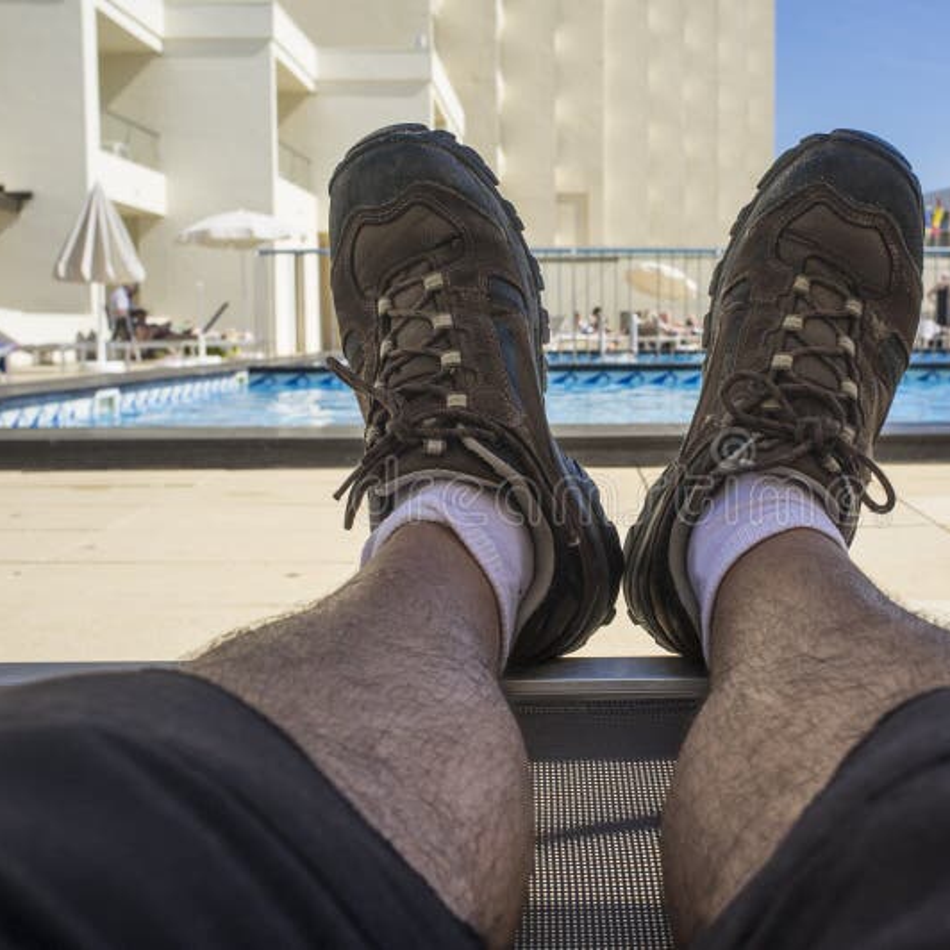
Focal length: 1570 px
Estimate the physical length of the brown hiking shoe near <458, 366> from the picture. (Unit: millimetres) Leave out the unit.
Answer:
304
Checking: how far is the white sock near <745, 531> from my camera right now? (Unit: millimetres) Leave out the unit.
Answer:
720
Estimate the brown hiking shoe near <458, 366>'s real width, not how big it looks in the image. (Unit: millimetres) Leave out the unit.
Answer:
108
